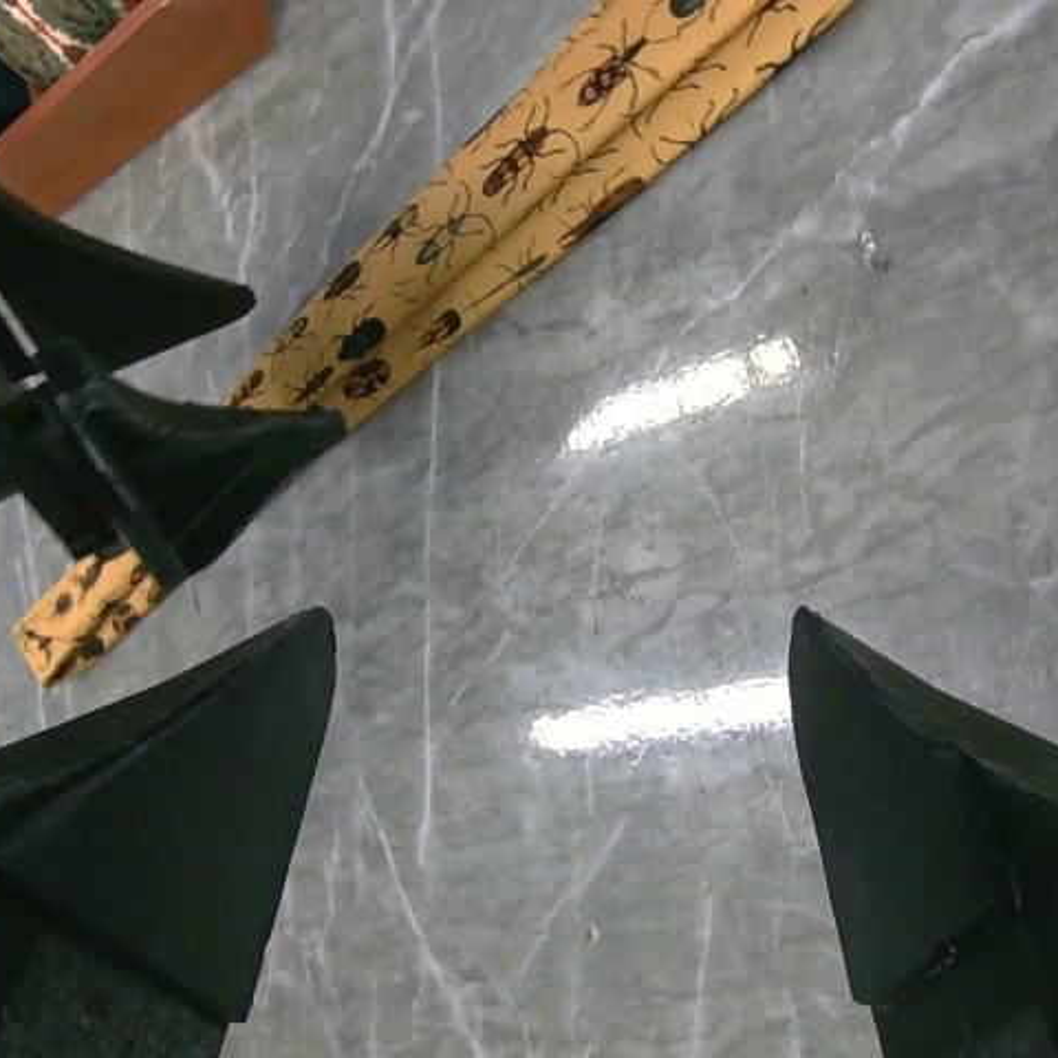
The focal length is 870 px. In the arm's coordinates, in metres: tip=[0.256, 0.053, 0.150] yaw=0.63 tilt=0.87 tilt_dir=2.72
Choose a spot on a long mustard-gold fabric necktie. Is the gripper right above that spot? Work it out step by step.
Long mustard-gold fabric necktie: at (646, 76)
Going straight down, the gripper lands at: (802, 526)
Offset right in the picture ≈ -0.048 m
Offset up in the picture ≈ 0.136 m
Picture right, in the arm's axes = (cos(yaw), sin(yaw)) = (cos(0.63), sin(0.63)) = (0.808, 0.589)
Picture up, in the arm's axes = (-sin(yaw), cos(yaw)) = (-0.589, 0.808)
Move = offset right × picture right + offset up × picture up = -0.048 × (0.808, 0.589) + 0.136 × (-0.589, 0.808) = (-0.119, 0.082) m
New position = tip + move = (0.256, 0.053) + (-0.119, 0.082) = (0.137, 0.135) m
Length of the move = √((-0.119)² + 0.082²) = 0.145 m
Lined up (within 0.02 m)? 0.145 ≥ 0.02, so no
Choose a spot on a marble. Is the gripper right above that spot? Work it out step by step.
Marble: at (990, 446)
Going straight down, the gripper lands at: (802, 526)
Offset right in the picture ≈ 0.052 m
Offset up in the picture ≈ 0.027 m
Picture right, in the arm's axes = (cos(yaw), sin(yaw)) = (cos(0.63), sin(0.63)) = (0.808, 0.589)
Picture up, in the arm's axes = (-sin(yaw), cos(yaw)) = (-0.589, 0.808)
Move = offset right × picture right + offset up × picture up = 0.052 × (0.808, 0.589) + 0.027 × (-0.589, 0.808) = (0.026, 0.052) m
New position = tip + move = (0.256, 0.053) + (0.026, 0.052) = (0.282, 0.105) m
Length of the move = √(0.026² + 0.052²) = 0.058 m
Lined up (within 0.02 m)? 0.058 ≥ 0.02, so no
